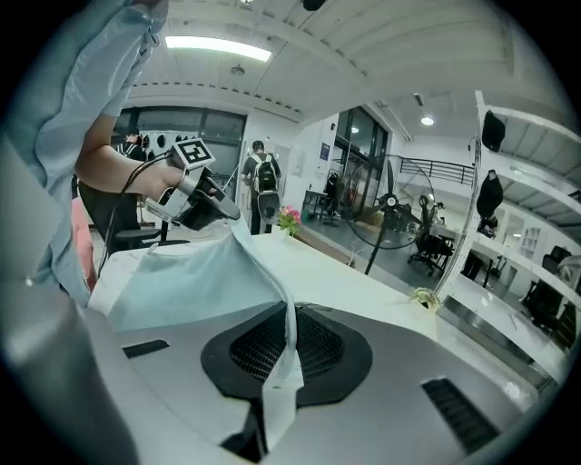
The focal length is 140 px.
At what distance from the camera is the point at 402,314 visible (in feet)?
0.842

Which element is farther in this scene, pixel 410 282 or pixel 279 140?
pixel 279 140

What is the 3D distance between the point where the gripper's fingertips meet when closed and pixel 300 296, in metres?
0.208

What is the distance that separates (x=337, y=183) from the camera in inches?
140.14

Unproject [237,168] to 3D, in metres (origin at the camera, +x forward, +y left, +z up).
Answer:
(2.754, 1.196, 1.473)

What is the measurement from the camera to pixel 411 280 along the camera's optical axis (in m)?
1.354

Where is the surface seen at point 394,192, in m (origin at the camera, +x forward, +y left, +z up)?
(0.932, -0.835, 0.347)

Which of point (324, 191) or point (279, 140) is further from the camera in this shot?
point (324, 191)

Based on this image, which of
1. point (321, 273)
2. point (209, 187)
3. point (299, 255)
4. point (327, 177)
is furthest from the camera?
point (327, 177)

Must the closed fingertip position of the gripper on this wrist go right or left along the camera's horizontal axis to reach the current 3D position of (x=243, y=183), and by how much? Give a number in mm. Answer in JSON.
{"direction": "left", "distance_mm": 896}

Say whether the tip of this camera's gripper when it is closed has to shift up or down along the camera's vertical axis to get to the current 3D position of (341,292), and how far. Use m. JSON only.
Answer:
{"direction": "down", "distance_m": 0.097}

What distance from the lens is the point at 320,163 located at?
11.136 ft

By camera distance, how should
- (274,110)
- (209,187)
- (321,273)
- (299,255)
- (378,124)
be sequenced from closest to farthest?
1. (209,187)
2. (321,273)
3. (299,255)
4. (274,110)
5. (378,124)

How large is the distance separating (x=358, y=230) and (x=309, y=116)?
9.710 ft

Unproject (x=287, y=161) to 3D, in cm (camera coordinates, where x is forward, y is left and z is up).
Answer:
(265.0, 8.4, 153.3)

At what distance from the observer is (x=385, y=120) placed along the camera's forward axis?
3.882 metres

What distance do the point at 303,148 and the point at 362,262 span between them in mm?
2890

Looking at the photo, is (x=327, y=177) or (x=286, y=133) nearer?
(x=286, y=133)

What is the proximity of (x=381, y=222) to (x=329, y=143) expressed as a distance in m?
3.331

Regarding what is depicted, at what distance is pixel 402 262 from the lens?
1.816 metres

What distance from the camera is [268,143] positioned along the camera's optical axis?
2.357m

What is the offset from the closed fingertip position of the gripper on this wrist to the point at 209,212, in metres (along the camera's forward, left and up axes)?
(0.158, 0.167, 0.100)

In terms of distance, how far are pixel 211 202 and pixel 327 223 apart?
3.492 metres

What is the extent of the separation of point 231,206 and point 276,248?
0.897 feet

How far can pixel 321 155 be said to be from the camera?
3334 millimetres

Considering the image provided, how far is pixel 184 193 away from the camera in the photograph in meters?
0.199

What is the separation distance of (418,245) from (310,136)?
10.956 ft
